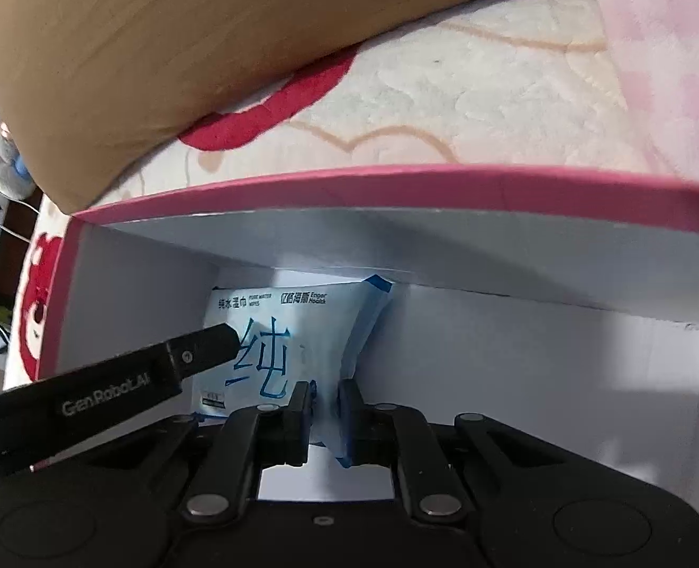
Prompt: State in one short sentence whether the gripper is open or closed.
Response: The gripper is nearly closed, pinching the edge of a packet.

Prompt: The brown pillow seen at (168, 41) closer than the pink-rimmed box seen at (378, 189)?
Response: nope

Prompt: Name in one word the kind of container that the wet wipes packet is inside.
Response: Box

Prompt: what depth is pixel (355, 258) at
(in centimeters)
Response: 14.4

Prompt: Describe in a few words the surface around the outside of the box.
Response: Cream patterned bedding

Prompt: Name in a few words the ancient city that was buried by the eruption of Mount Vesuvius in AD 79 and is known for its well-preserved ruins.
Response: Pompeii

